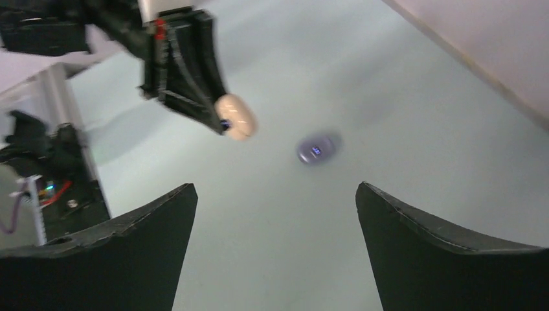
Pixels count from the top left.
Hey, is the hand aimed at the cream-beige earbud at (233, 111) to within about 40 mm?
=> nope
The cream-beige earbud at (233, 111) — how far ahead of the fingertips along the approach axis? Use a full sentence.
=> Along the tool axis, the cream-beige earbud at (233, 111) sits beyond the tool tip by 150 mm.
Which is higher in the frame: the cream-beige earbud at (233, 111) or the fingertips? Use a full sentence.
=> In the frame, the cream-beige earbud at (233, 111) appears higher than the fingertips.
